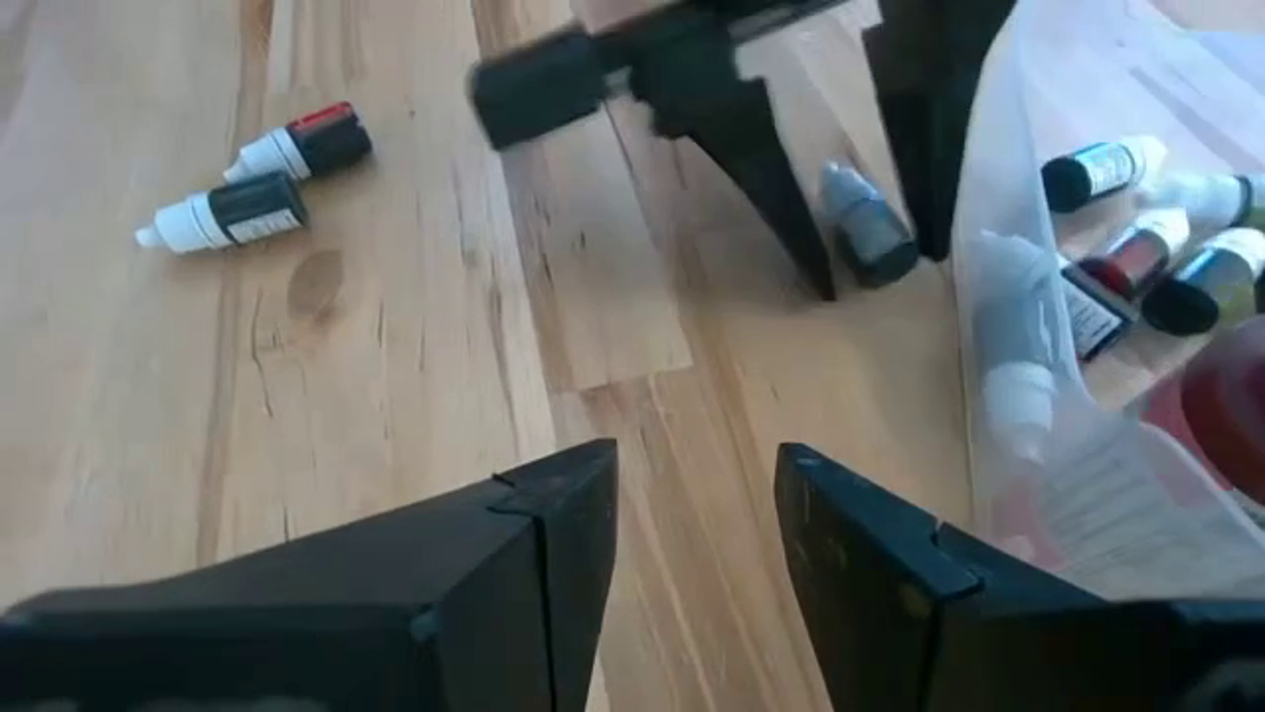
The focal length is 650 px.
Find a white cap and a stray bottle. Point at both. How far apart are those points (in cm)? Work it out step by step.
White cap: pixel (1020, 388), depth ≈ 16.3 cm
Stray bottle: pixel (1096, 171), depth ≈ 21.6 cm
Gap in the image plane ≈ 9.1 cm
Depth gap = 21.6 - 16.3 = 5.3 cm
Distance = √(gap in the image plane² + depth gap²) = √(9.1² + 5.3²) = 10.5 cm
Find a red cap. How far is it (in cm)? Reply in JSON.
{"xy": [1222, 378], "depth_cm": 10.1}
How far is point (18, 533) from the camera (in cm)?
16.0
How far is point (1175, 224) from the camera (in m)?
0.199
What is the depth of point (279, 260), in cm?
20.8
